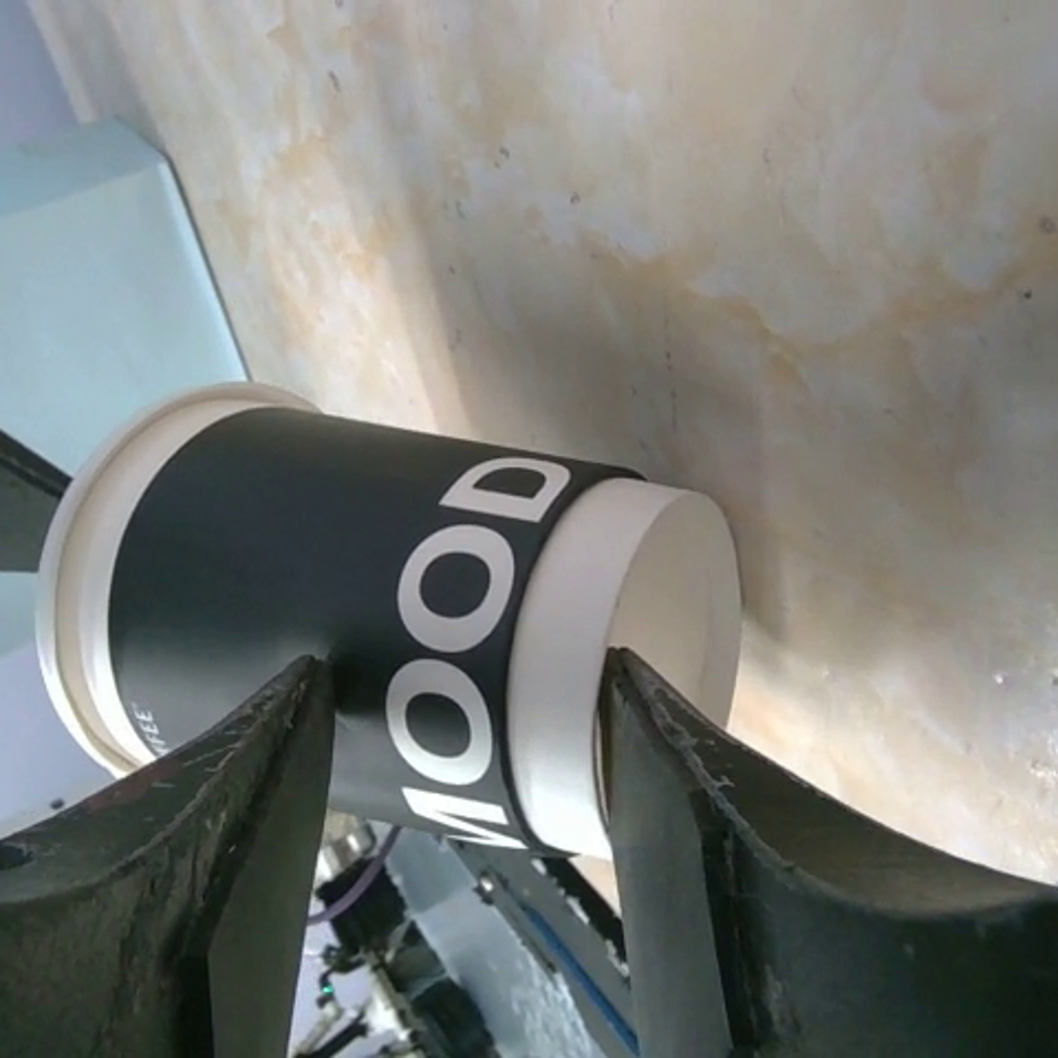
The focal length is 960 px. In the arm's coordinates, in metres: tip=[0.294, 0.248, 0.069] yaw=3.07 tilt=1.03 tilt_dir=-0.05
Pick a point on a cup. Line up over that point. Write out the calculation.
Cup: at (274, 530)
Spot straight below the gripper: (710, 543)
Gap right in the image ≈ -0.034 m
Gap up in the image ≈ 0.007 m
Image right, in the arm's axes = (cos(yaw), sin(yaw)) = (cos(3.07), sin(3.07)) = (-0.997, 0.072)
Image up, in the arm's axes = (-sin(yaw), cos(yaw)) = (-0.072, -0.997)
Move = gap right · image right + gap up · image up = -0.034 · (-0.997, 0.072) + 0.007 · (-0.072, -0.997) = (0.033, -0.009) m
Target = tip + move = (0.294, 0.248) + (0.033, -0.009) = (0.327, 0.239) m
Distance to move = √(0.033² + (-0.009)²) = 0.034 m
Lined up before the move (within 0.02 m)? 0.034 ≥ 0.02, so no
